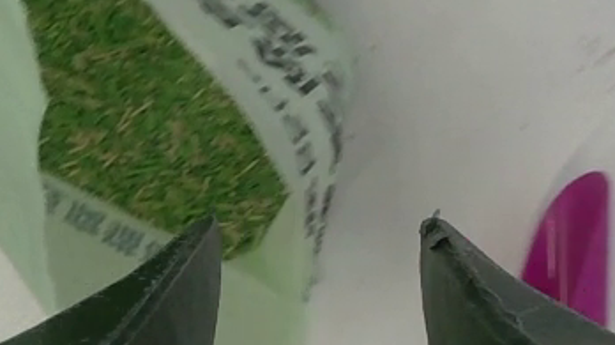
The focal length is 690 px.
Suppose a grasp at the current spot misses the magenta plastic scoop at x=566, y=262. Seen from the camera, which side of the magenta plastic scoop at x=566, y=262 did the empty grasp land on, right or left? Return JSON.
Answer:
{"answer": "left"}
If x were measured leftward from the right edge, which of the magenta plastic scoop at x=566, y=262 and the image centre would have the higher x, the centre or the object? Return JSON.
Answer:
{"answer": "the centre"}
